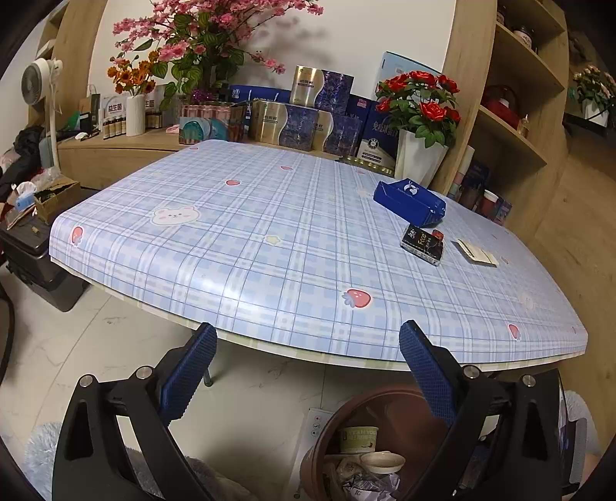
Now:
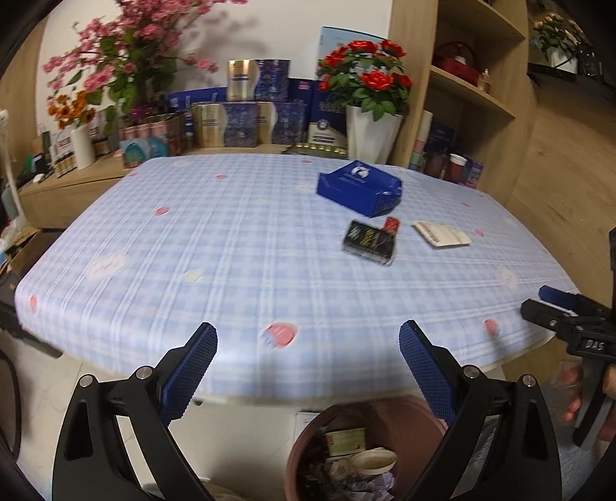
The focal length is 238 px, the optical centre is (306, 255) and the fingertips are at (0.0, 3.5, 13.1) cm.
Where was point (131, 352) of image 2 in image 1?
[201, 294]
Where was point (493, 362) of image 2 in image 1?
[514, 360]
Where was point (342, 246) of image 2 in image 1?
[401, 243]
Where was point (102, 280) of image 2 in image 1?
[171, 226]
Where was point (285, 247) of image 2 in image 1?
[354, 234]
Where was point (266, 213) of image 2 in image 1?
[334, 205]
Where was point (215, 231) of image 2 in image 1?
[289, 209]
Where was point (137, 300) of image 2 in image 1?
[214, 249]
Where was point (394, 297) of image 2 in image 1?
[441, 289]
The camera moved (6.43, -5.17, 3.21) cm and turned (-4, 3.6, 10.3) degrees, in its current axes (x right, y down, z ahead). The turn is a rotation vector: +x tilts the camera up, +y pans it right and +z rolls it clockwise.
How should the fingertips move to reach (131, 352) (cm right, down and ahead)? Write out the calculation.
In image 1: (201, 294)
Lens distortion: too large to triangulate
Depth ≈ 16.5 cm
Right of the camera ≈ -16.6 cm
Down from the camera ≈ 9.1 cm
Offset = (right, down, depth) - fingertips = (-16.6, 9.1, 16.5) - (0.0, 3.5, 13.1) = (-16.6, 5.6, 3.4) cm
Between the fingers? no
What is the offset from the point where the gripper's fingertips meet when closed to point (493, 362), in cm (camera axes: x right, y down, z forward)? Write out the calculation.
In image 1: (514, 360)
Lens distortion: too large to triangulate
Depth ≈ 19.8 cm
Right of the camera ≈ 22.6 cm
Down from the camera ≈ 12.8 cm
Offset = (right, down, depth) - fingertips = (22.6, 12.8, 19.8) - (0.0, 3.5, 13.1) = (22.6, 9.3, 6.7) cm
Between the fingers? no
